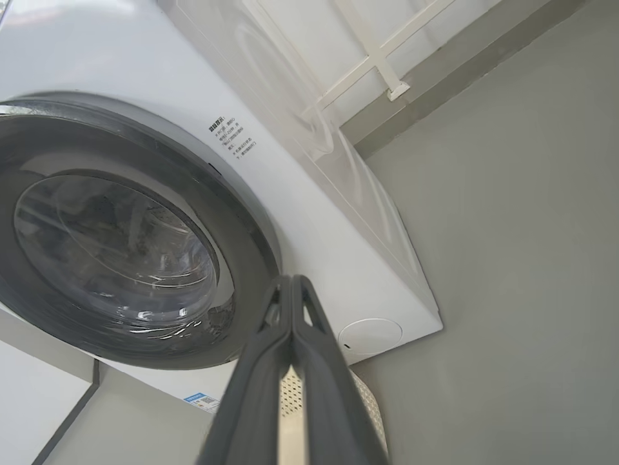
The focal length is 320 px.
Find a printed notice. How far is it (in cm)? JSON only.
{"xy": [225, 128], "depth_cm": 32.8}
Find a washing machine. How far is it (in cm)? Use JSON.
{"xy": [134, 176], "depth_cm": 32.0}
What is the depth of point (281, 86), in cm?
47.0
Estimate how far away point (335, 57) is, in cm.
102.5
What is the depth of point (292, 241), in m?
0.414
